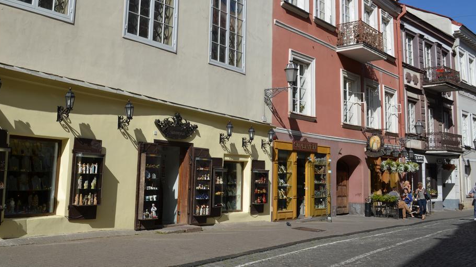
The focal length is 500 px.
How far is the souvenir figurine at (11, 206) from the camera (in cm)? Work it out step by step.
Edge pixels: (11, 197), (11, 212)
Actual size ≈ 28.5 cm
Size in pixels = 212 − 197 = 15 px
Distance from the camera = focal length × actual size / size in pixels = 500 × 28.5 / 15 = 950.0 cm
